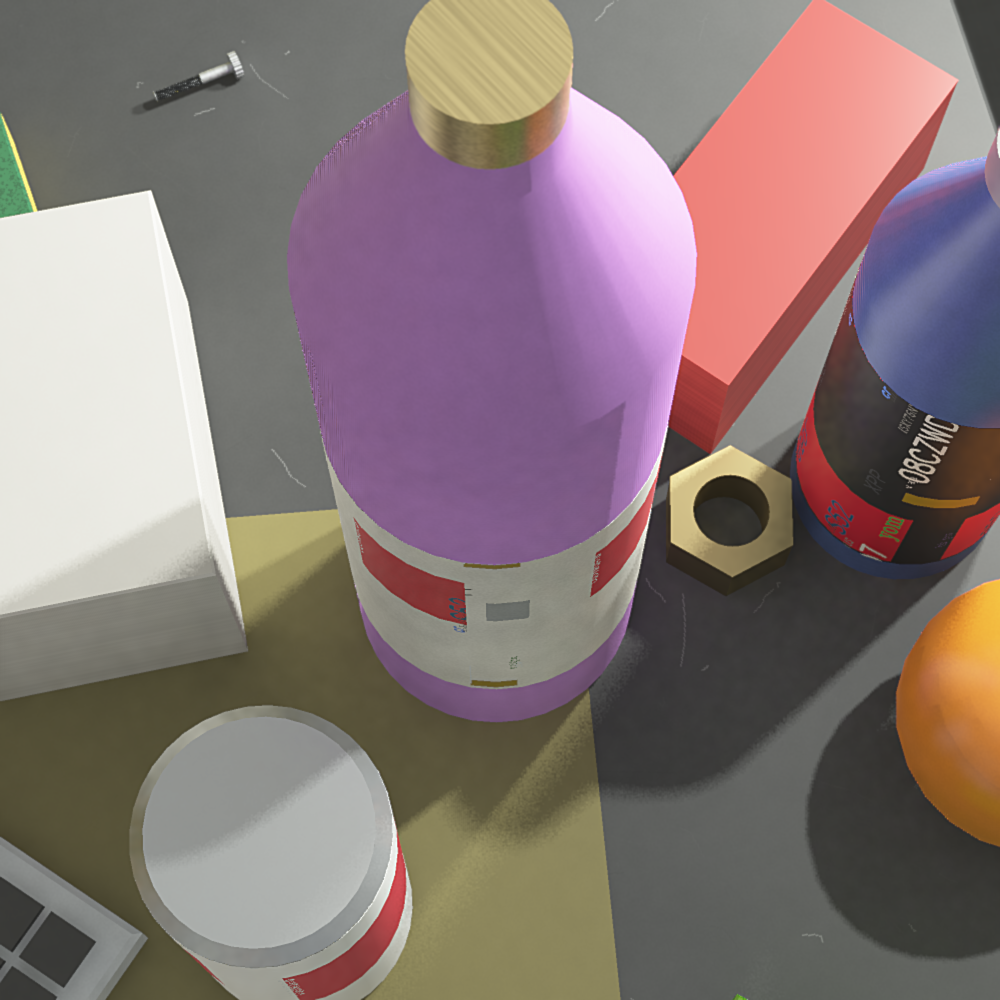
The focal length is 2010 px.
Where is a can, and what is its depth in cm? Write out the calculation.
Pixel: (273, 856)
Edge pixels: (129, 852), (401, 852)
Apparent size = 401 - 129 = 272 px
Physical size ≈ 6.9 cm
Depth = focal length × physical size / apparent size = 2010 × 6.9 / 272 = 51.0 cm
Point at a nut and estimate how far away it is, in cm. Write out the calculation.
Pixel: (744, 487)
Edge pixels: (729, 446), (729, 594)
Apparent size = 594 - 446 = 148 px
Physical size ≈ 4.7 cm
Depth = focal length × physical size / apparent size = 2010 × 4.7 / 148 = 63.8 cm
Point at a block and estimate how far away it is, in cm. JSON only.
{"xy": [793, 200], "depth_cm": 63.6}
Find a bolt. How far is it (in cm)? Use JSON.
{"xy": [203, 77], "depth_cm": 71.1}
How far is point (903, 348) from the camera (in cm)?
51.6
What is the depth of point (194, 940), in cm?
49.2
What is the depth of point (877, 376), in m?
0.54
